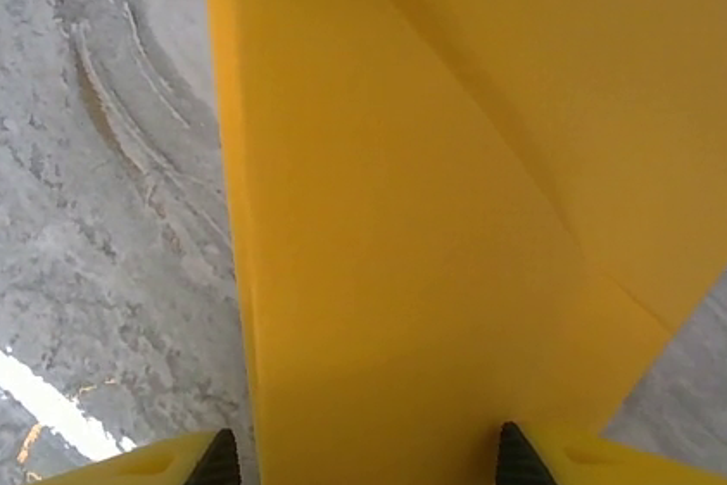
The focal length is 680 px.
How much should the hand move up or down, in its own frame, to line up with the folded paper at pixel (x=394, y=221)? 2.5 cm up
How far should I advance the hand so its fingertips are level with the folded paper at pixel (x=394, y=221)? 2.3 cm
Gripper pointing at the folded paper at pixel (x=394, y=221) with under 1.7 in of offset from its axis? yes
